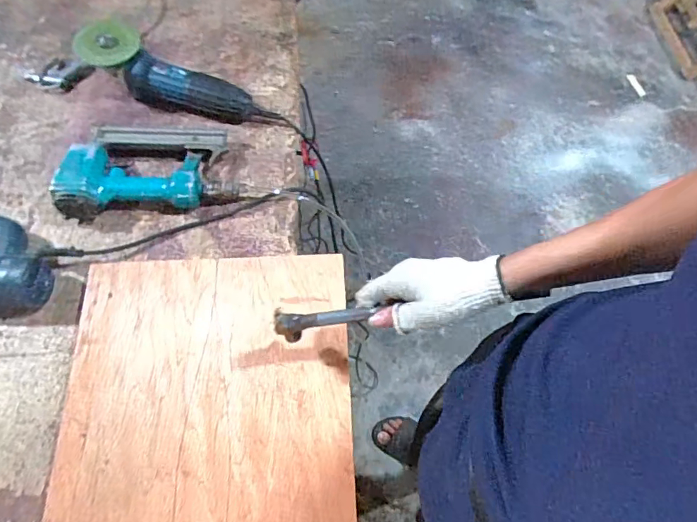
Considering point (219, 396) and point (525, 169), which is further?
point (525, 169)

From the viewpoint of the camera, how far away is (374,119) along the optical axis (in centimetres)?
174.3

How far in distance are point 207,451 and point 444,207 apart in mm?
1196

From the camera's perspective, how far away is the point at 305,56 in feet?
6.10

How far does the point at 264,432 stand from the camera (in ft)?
1.79

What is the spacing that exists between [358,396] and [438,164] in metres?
0.84

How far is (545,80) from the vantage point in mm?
1818

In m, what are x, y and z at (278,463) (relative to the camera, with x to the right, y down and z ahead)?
(-0.078, 0.226, 0.530)

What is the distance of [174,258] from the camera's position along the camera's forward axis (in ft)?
2.17

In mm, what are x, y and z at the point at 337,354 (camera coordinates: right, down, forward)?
(-14, 116, 590)

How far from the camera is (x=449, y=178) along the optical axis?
1621 millimetres

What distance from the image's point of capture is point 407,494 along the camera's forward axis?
1.21 metres

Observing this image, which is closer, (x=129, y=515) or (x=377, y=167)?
(x=129, y=515)

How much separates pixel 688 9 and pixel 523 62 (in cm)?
63.8

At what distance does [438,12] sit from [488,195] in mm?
929

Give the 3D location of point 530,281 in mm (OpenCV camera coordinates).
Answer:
(173, 19, 452)

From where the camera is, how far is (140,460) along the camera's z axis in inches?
20.67

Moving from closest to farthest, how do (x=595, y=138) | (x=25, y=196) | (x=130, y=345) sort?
(x=130, y=345), (x=25, y=196), (x=595, y=138)

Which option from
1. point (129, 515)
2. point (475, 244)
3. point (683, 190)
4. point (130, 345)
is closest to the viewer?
point (683, 190)

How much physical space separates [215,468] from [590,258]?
0.45 meters

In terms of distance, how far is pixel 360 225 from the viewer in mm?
1497

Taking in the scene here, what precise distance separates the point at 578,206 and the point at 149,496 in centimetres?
150.1

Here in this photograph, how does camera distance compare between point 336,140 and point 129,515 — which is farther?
point 336,140
